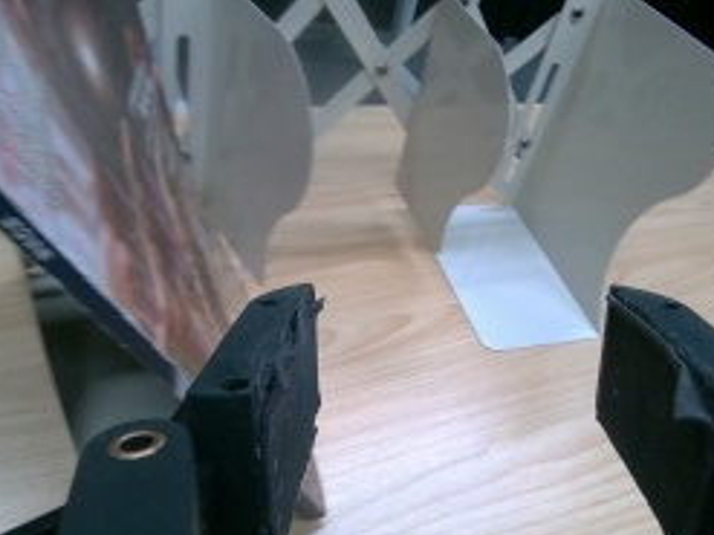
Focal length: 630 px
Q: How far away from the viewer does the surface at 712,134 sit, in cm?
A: 30.6
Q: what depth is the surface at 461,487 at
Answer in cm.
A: 29.5
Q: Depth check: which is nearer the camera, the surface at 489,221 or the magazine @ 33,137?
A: magazine @ 33,137
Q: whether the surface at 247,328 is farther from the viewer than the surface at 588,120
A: no
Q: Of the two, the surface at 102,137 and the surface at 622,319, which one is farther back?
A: surface at 102,137
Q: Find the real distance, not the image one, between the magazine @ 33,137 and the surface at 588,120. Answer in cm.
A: 34.0
